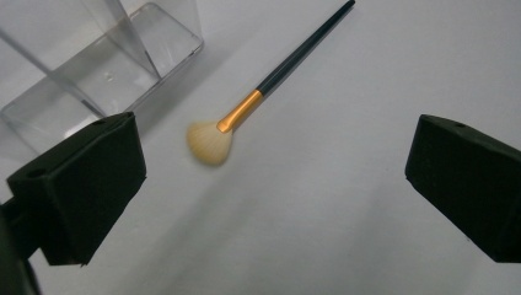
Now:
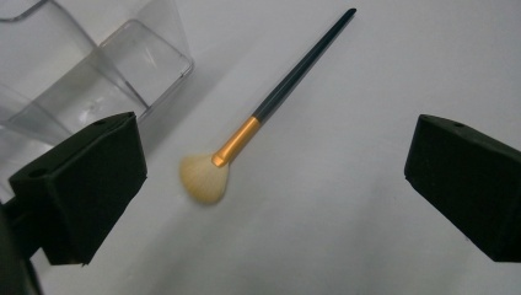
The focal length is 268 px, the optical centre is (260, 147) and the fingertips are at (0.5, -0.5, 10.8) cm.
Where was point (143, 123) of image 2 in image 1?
[154, 93]
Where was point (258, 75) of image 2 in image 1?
[263, 55]
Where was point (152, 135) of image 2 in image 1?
[164, 104]
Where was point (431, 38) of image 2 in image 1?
[427, 31]
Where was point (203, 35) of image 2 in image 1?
[214, 18]
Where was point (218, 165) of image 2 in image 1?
[222, 131]
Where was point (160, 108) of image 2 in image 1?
[171, 81]
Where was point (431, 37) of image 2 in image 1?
[427, 30]
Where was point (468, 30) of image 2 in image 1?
[463, 26]
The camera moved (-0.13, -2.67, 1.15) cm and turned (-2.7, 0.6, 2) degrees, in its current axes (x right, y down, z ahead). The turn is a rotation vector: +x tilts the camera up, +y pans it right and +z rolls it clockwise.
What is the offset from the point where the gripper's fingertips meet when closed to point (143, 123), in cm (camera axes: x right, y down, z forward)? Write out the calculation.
Match in image 1: (154, 93)
Lens distortion: small
Without the rotation = (154, 93) rotated by (2.7, -0.6, -2) degrees = (148, 83)
Disparity in y = 83 - 123 = -40 px
Pixels from centre = 83 - 147 = -64 px
Depth = (focal length · move down - pixels from centre · move ahead) / disparity = (268 · (-2.67) - (-64) · 1.15) / (-40) = (-715.56 - (-73.6)) / (-40) = -641.96 / (-40) = 16.0 cm
Right of the camera = (x - centre x) · depth / focal length = (143 - 260) · 16.0 / 268 = -7.0 cm
Down from the camera = (y - centre y) · depth / focal length = (123 - 147) · 16.0 / 268 = -1.4 cm
Offset = (right, down, depth) - fingertips = (-7.0, -1.4, 16.0) - (0.5, -0.5, 10.8) = (-7.5, -0.9, 5.2) cm
Would closing now pinch that exact spot? no
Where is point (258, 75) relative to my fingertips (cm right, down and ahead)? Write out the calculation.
Match in image 1: (263, 55)
Lens distortion: small
Without the rotation = (263, 55) rotated by (2.7, -0.6, -2) degrees = (257, 41)
Disparity in y = 41 - 75 = -34 px
Pixels from centre = 41 - 147 = -106 px
Depth = (focal length · move down - pixels from centre · move ahead) / disparity = (268 · (-2.67) - (-106) · 1.15) / (-34) = (-715.56 - (-121.9)) / (-34) = -593.66 / (-34) = 17.5 cm
Right of the camera = (x - centre x) · depth / focal length = (258 - 260) · 17.5 / 268 = -0.1 cm
Down from the camera = (y - centre y) · depth / focal length = (75 - 147) · 17.5 / 268 = -4.7 cm
Offset = (right, down, depth) - fingertips = (-0.1, -4.7, 17.5) - (0.5, -0.5, 10.8) = (-0.6, -4.2, 6.7) cm
Would closing now pinch that exact spot? no
